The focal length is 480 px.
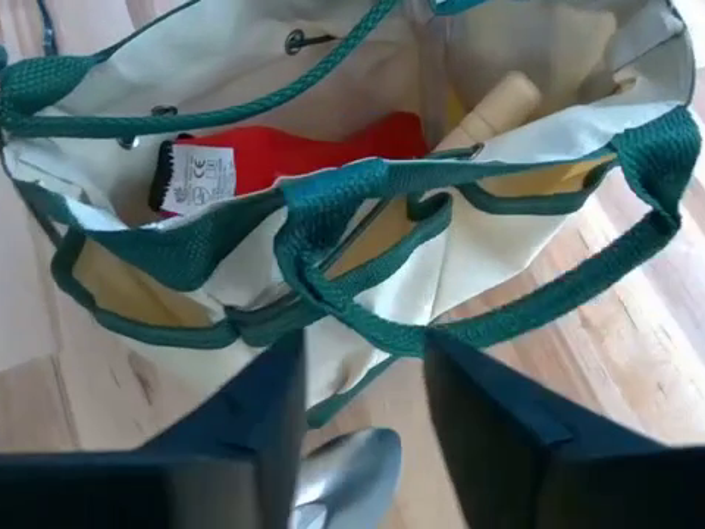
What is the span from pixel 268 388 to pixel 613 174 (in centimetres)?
28.2

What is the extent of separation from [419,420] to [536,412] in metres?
0.18

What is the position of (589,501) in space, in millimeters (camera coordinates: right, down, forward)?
(26, 26, 53)

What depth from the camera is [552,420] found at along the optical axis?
0.217 feet

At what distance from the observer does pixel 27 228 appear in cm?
26.9

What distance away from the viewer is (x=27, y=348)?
0.25m

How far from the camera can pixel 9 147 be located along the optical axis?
13.6 cm

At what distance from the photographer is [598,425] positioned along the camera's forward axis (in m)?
0.07

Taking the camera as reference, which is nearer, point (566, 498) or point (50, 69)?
point (566, 498)

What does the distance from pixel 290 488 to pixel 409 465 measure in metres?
0.17

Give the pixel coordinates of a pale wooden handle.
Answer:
(495, 103)

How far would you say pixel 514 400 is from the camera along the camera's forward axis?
7.2cm

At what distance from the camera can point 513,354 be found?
254 millimetres

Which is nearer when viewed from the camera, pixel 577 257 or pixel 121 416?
pixel 121 416

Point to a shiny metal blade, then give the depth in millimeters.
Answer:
(341,473), 229 millimeters

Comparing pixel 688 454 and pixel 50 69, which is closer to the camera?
pixel 688 454

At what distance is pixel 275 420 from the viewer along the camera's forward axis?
6.7 cm

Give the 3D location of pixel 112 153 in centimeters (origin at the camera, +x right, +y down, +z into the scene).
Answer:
(-8.1, -3.7, 15.5)

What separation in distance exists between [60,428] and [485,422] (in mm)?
239
